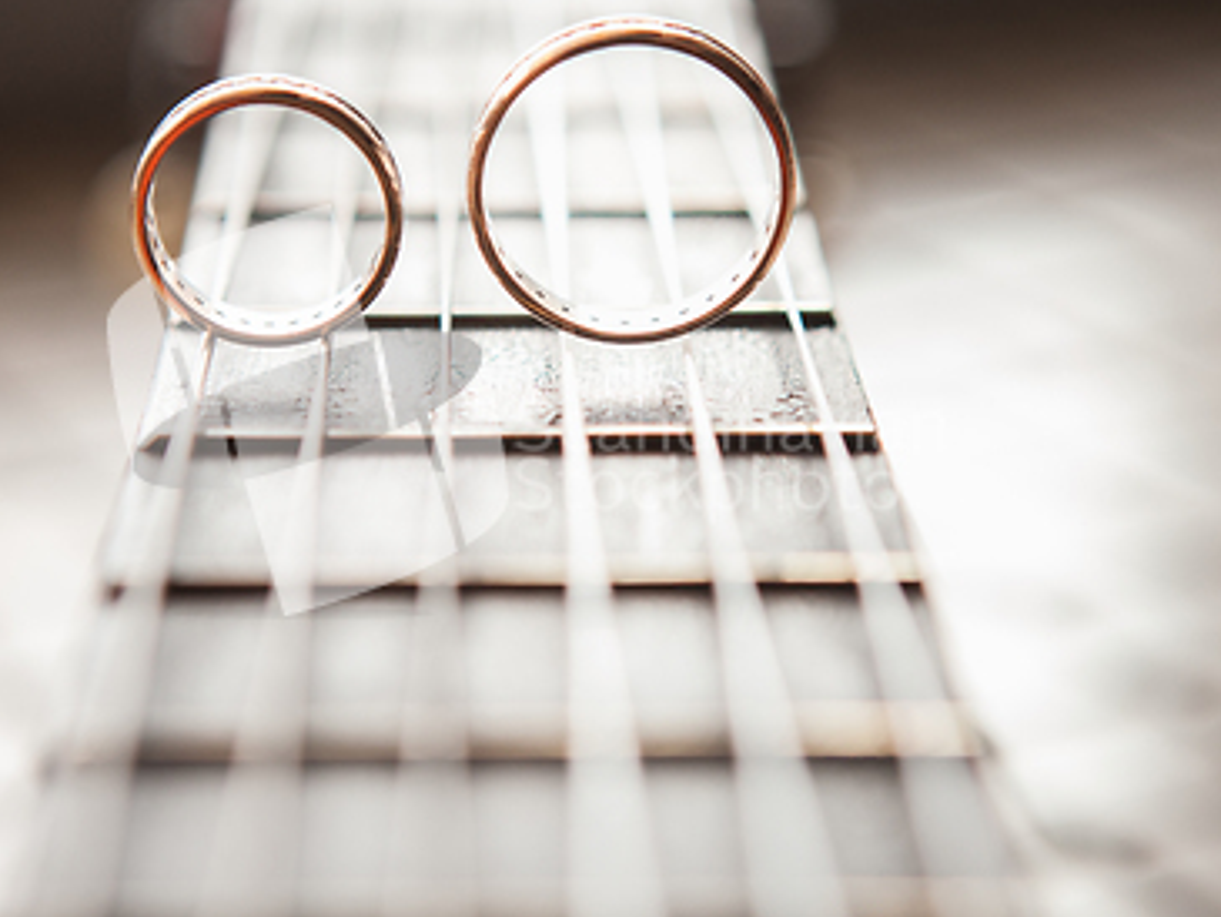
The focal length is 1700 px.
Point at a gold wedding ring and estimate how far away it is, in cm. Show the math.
Location: (633, 316)
Edges: (630, 18), (637, 343)
Apparent size = sqrt((637 - 630)^2 + (343 - 18)^2) = 325 px
True size: about 2.1 cm
Depth = focal length * true size / apparent size = 1700 * 2.1 / 325 = 11.0 cm
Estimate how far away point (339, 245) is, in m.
0.122
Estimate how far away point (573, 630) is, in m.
0.094
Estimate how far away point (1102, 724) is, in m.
0.148
